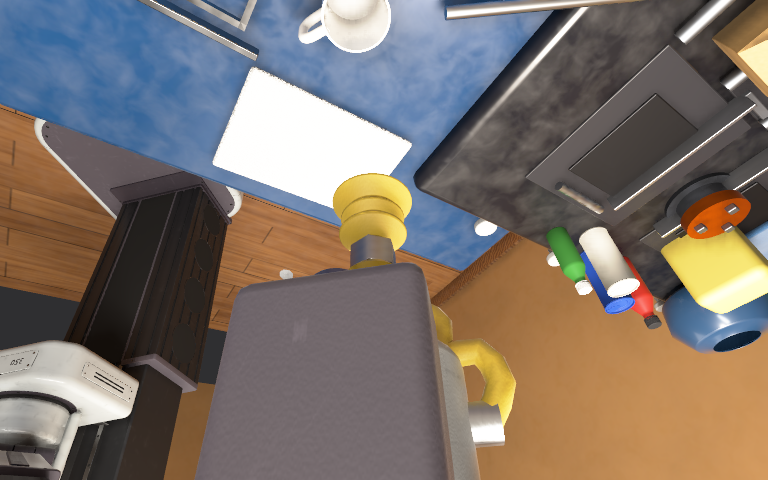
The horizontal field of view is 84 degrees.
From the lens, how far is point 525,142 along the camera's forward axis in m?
0.670

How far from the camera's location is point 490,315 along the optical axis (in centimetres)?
222.3

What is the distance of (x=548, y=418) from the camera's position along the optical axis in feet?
5.818

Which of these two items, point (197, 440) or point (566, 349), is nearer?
point (566, 349)

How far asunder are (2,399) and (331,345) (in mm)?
1081

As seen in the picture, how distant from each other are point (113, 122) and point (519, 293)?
74.03 inches

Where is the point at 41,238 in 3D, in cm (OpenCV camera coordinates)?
(-155.6, -0.7, 194.6)

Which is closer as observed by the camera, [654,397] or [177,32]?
[177,32]

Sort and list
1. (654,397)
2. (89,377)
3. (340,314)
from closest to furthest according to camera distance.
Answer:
1. (340,314)
2. (89,377)
3. (654,397)

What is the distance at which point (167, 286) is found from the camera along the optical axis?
1215 mm

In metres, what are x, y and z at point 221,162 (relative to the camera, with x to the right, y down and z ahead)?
(-0.250, -0.119, 0.659)

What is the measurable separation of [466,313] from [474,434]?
2.365 metres

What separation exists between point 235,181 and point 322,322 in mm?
691

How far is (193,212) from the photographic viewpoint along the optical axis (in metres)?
1.402

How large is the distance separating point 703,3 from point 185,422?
11.011 feet

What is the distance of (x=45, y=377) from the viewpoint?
80.9 centimetres

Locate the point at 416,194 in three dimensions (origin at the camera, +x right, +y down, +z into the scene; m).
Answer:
(0.058, -0.082, 0.768)

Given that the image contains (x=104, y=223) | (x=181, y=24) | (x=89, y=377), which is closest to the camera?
(x=181, y=24)

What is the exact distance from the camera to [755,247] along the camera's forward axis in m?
0.833

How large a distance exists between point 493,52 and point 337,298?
607 millimetres

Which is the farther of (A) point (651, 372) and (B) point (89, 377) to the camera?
(A) point (651, 372)

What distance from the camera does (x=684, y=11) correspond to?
0.543m

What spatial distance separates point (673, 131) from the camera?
67.3 centimetres
